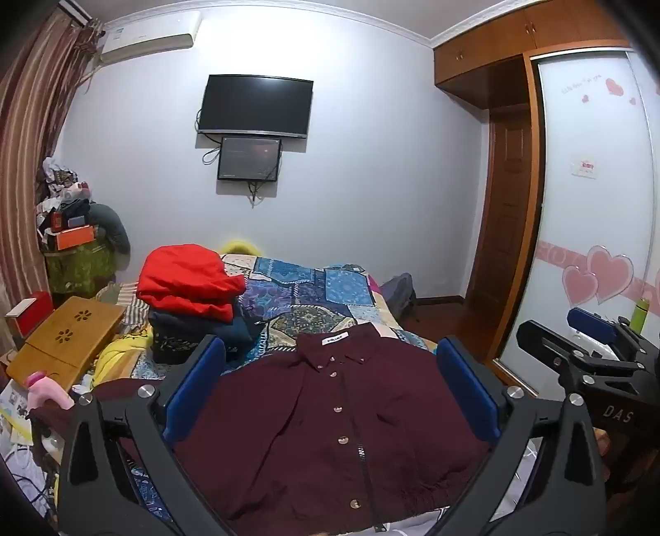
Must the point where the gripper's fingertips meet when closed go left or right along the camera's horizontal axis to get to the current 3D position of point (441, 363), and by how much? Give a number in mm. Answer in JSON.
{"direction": "right", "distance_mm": 52}

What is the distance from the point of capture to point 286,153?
5.174 ft

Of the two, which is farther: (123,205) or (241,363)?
(123,205)

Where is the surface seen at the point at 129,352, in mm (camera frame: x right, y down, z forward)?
(-471, 200, 426)

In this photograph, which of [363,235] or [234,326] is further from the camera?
[363,235]

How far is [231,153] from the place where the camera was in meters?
1.410

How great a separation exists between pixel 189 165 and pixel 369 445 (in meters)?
1.765

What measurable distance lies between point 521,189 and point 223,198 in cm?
234.7

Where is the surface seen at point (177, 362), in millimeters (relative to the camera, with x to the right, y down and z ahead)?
(-390, 243, 524)

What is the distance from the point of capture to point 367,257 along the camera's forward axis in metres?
1.989

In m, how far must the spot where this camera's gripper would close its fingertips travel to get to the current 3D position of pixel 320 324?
0.530

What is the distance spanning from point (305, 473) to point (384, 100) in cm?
212.1

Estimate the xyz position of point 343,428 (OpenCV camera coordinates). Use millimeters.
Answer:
(17, 222, 296)

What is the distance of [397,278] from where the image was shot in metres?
1.866

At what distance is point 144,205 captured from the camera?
4.508 ft

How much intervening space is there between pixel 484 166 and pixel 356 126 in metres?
1.377

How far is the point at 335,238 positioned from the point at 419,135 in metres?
1.114

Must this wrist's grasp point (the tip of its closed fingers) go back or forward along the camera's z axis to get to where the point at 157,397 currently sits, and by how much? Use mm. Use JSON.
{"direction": "back", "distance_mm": 67}

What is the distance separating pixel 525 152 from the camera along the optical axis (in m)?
1.516

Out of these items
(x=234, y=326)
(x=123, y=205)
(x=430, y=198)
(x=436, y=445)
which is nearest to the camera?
(x=436, y=445)

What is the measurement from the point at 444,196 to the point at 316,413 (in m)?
2.142

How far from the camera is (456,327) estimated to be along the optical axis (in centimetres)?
187.9

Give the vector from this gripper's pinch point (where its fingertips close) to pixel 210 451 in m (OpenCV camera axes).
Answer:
(-0.155, 0.202, 0.103)

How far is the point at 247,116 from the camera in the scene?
136.1 cm

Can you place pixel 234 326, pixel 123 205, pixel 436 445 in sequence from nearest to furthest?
pixel 436 445, pixel 234 326, pixel 123 205

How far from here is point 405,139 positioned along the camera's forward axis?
1.777 m

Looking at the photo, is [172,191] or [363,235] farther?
[363,235]
